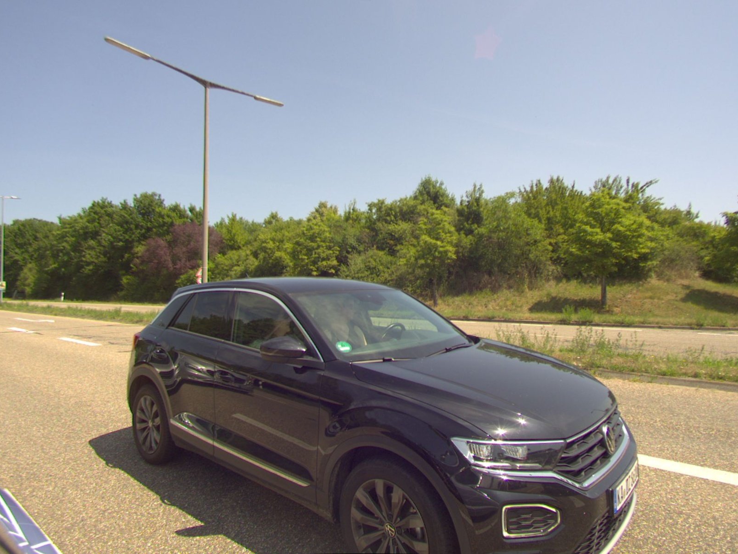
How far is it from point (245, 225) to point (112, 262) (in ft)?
62.0

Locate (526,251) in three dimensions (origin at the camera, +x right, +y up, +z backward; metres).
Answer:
(9.78, 1.53, -28.46)

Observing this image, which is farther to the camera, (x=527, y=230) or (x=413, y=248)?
(x=527, y=230)

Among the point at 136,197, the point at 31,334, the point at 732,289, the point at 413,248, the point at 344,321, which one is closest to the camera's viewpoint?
the point at 344,321

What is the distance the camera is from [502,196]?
97.4 feet

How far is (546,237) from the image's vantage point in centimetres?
3002

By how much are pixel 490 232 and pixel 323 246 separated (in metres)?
11.7

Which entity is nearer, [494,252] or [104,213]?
[494,252]

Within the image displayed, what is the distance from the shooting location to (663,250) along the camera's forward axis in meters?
31.5

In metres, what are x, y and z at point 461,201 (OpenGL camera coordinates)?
(6.40, 5.06, -31.83)

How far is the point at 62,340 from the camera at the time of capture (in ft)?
43.9

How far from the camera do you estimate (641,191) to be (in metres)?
36.3

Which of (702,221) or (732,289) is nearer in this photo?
(732,289)

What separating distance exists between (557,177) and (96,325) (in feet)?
96.6

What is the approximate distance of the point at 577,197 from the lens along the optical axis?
104 ft

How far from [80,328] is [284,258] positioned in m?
21.0

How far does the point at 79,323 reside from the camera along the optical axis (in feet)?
66.4

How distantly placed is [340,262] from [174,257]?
19.8 meters

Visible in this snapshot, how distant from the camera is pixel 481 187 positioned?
31.6 metres

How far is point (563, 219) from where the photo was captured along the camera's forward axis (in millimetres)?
30728

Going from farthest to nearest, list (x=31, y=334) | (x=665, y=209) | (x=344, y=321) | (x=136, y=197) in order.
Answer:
(x=136, y=197)
(x=665, y=209)
(x=31, y=334)
(x=344, y=321)

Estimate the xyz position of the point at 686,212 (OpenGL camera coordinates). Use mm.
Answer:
(27439, 5428, -39780)

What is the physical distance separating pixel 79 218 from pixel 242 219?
93.4 feet
